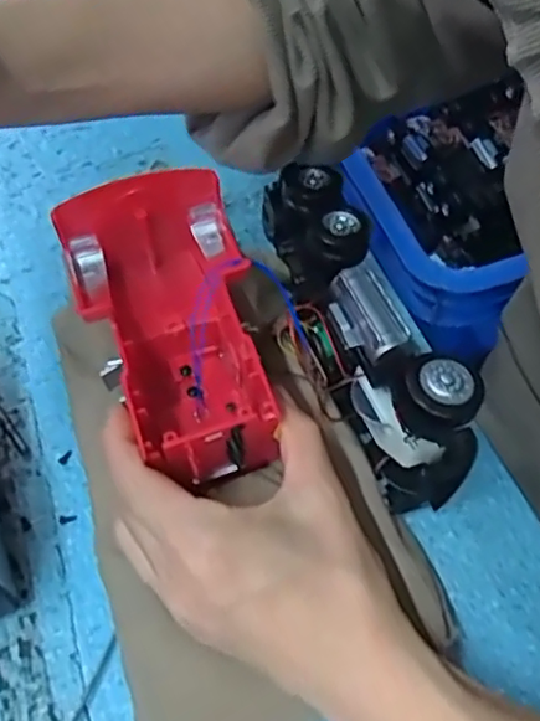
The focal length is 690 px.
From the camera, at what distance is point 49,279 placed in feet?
1.43

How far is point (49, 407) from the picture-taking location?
1.257 ft

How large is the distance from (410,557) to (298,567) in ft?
0.27

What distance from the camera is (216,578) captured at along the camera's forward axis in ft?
0.81

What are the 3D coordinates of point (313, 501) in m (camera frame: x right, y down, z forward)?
(0.017, 0.051, 0.267)

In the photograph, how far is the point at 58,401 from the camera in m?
0.39

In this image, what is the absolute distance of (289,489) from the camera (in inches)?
10.67

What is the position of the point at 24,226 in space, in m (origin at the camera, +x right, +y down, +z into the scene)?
(-0.161, -0.092, 0.461)

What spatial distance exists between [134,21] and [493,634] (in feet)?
0.98

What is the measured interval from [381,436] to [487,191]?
54.5 cm

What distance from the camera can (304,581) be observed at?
0.809 feet

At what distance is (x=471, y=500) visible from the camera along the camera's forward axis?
0.34 metres

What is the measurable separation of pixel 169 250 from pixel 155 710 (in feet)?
0.64

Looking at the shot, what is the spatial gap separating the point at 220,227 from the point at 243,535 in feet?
0.47

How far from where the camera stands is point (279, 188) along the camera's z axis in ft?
1.25

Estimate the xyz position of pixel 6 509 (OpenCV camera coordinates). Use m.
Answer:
(-0.126, 0.069, 0.354)

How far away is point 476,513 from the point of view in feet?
1.12
